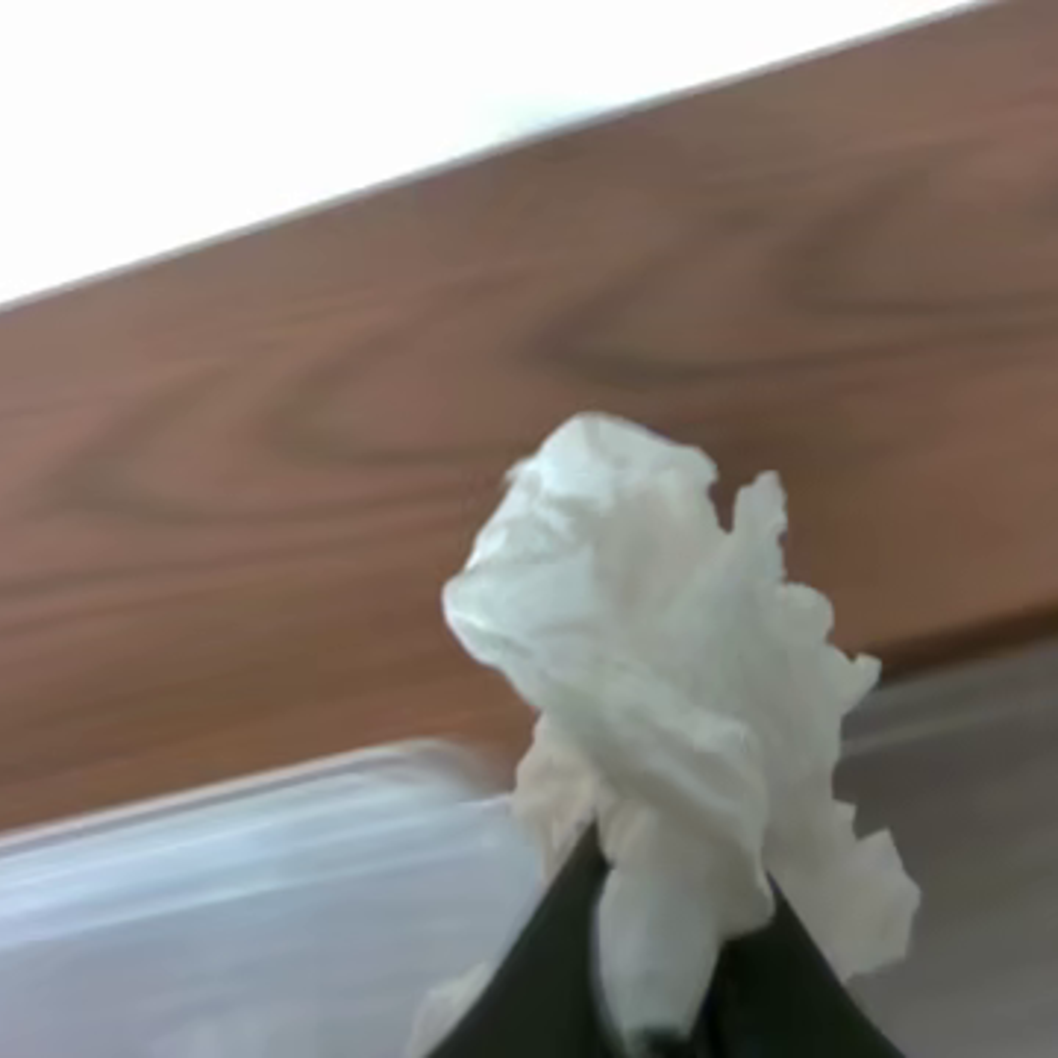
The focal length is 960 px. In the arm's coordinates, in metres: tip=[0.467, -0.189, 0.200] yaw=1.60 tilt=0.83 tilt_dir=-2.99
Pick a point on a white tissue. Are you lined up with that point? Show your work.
White tissue: at (603, 659)
Spot straight below the gripper: (644, 867)
Error right in the image ≈ -0.002 m
Error up in the image ≈ 0.018 m
Image right, in the arm's axes = (cos(yaw), sin(yaw)) = (cos(1.60), sin(1.60)) = (-0.029, 1.000)
Image up, in the arm's axes = (-sin(yaw), cos(yaw)) = (-1.000, -0.029)
Move = error right · image right + error up · image up = -0.002 · (-0.029, 1.000) + 0.018 · (-1.000, -0.029) = (-0.018, -0.003) m
New position = tip + move = (0.467, -0.189) + (-0.018, -0.003) = (0.449, -0.192) m
Distance to move = √((-0.018)² + (-0.003)²) = 0.018 m
Lined up (within 0.02 m)? 0.018 < 0.02, so yes
